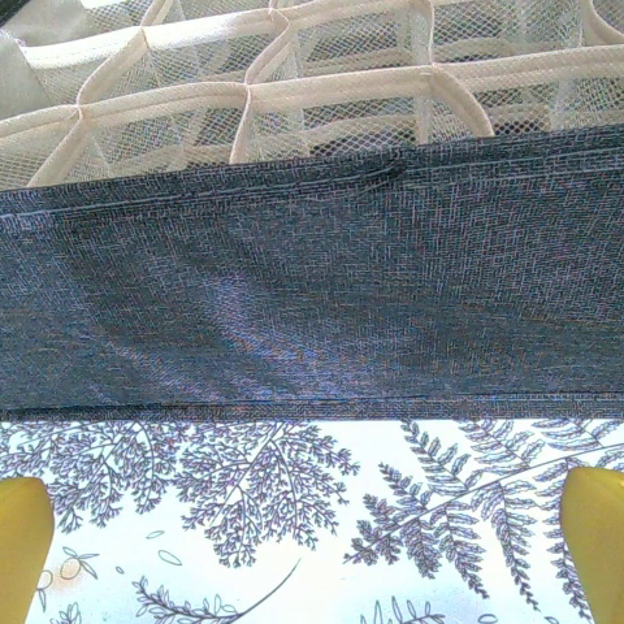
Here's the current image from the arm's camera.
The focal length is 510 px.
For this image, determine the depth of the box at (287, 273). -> 12.5 cm.
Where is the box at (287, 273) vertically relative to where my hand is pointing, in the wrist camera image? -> 2.6 cm up.
